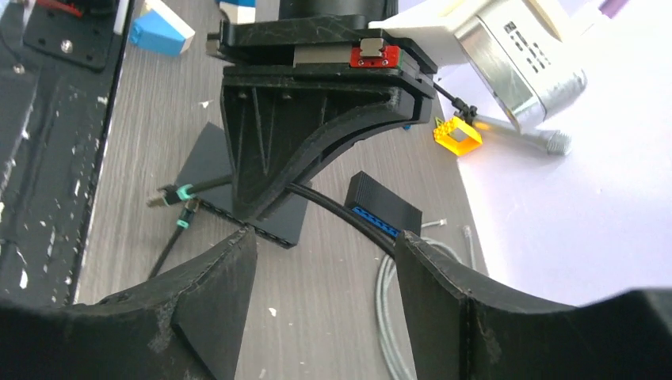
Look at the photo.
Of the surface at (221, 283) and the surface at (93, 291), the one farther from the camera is the surface at (93, 291).
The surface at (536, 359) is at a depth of 0.053 m.
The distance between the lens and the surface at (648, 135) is 0.574 m.
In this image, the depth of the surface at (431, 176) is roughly 0.726 m.
